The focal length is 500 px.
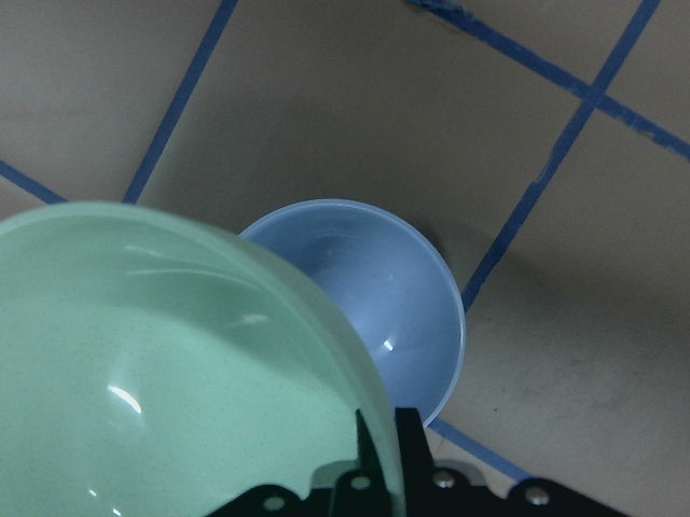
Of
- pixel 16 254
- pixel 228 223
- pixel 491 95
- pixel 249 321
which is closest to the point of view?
pixel 16 254

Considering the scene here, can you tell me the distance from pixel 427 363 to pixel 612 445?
0.513 feet

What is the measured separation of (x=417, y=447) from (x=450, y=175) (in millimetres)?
235

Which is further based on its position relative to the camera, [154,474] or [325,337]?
[154,474]

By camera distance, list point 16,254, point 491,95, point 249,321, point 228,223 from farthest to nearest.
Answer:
point 228,223 → point 491,95 → point 249,321 → point 16,254

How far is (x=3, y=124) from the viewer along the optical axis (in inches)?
13.99

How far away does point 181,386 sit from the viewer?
183mm

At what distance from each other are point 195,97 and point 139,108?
41 millimetres

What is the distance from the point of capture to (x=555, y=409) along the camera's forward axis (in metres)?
0.345

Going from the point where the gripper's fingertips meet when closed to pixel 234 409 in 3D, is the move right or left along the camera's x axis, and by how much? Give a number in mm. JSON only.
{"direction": "left", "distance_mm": 54}

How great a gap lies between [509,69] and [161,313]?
26.7cm

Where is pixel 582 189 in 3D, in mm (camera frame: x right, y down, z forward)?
(154, -47, 328)

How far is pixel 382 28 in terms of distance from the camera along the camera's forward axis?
32.8cm

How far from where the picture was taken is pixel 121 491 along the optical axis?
0.600ft

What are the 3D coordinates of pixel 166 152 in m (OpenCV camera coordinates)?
(-0.126, -0.075, 0.348)

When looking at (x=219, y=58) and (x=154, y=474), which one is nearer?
(x=154, y=474)

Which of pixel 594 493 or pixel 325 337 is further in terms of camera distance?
pixel 594 493

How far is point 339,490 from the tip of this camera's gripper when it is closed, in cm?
5.2

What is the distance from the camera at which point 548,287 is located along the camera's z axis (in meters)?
0.336

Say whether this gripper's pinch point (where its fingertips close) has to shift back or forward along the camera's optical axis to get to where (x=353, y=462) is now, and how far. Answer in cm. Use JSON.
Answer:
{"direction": "back", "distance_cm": 2.6}

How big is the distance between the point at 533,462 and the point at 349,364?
0.264 metres

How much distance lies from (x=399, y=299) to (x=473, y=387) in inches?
3.33

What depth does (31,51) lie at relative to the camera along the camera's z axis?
13.69 inches

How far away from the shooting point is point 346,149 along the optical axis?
33.8 cm

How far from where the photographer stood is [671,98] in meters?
0.318

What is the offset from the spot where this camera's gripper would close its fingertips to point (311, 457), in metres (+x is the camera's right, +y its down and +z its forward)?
(-0.025, 0.012, 0.016)

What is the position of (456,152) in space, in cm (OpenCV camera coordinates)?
(7.2, -7.2, 33.2)
